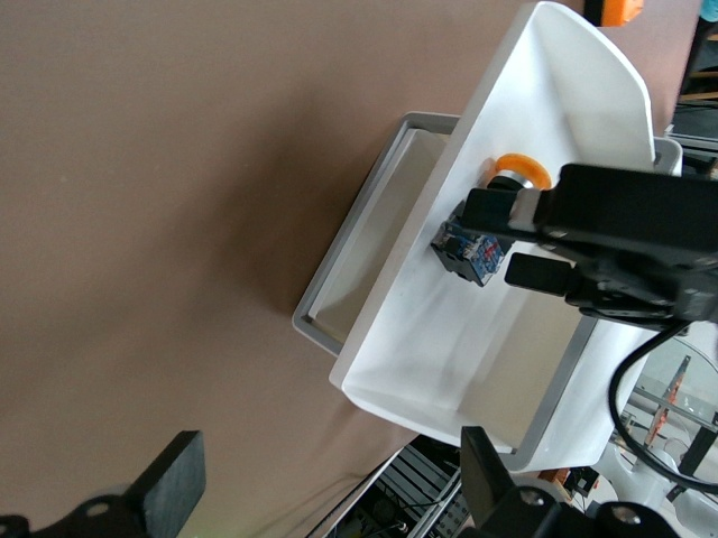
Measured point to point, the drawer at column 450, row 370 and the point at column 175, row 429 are 28.9 centimetres apart.
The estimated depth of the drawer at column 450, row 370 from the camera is 36.8 centimetres.
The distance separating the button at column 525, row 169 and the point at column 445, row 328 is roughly 13.3 centimetres.
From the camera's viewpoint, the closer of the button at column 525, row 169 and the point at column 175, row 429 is the button at column 525, row 169.
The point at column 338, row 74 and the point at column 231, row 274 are 22.4 centimetres apart.
